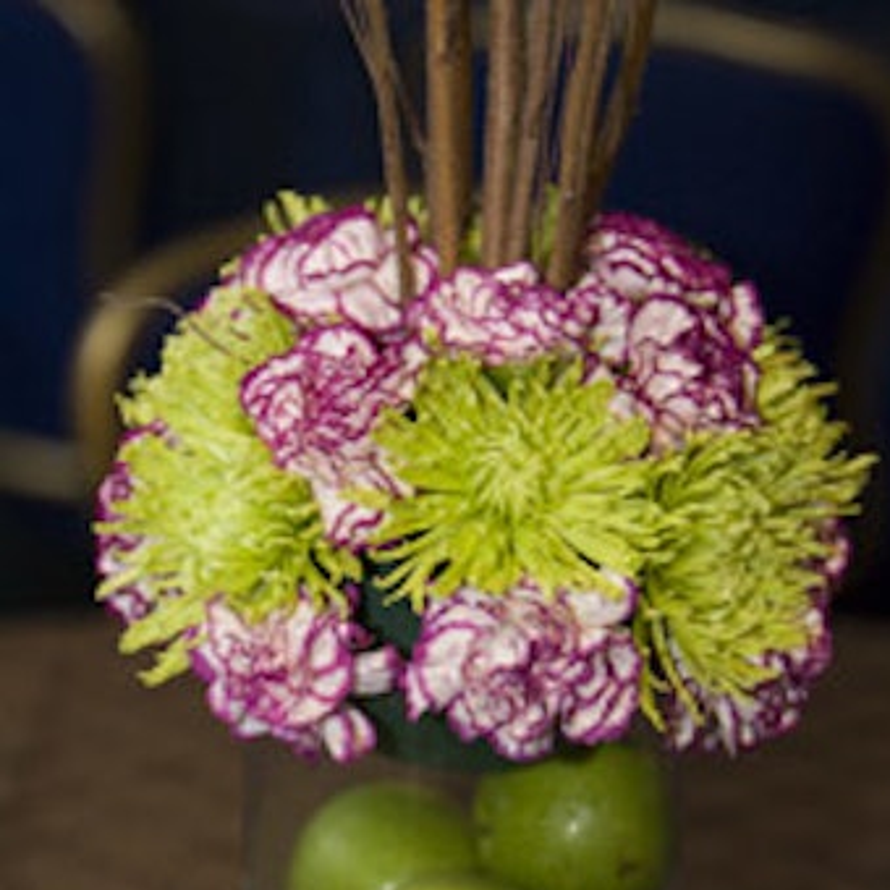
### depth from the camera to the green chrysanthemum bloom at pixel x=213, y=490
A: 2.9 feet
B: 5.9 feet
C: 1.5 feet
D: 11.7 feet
B

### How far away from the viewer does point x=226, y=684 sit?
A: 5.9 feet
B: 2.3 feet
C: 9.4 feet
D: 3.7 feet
A

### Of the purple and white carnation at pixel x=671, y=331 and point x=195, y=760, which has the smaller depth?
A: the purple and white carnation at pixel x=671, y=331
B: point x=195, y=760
A

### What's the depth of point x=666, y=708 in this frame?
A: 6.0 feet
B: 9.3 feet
A

